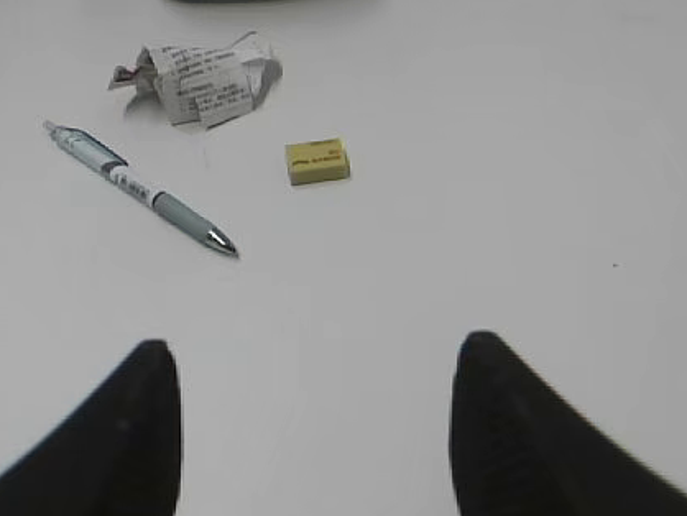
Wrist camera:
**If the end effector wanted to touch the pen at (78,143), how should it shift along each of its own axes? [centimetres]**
13 cm to the left, 7 cm down, 34 cm forward

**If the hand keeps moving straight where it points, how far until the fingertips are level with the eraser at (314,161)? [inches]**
12 in

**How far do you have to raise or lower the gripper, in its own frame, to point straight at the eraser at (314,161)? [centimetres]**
7 cm down

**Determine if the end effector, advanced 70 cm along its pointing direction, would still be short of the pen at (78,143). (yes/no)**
no

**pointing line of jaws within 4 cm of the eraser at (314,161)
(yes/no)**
no

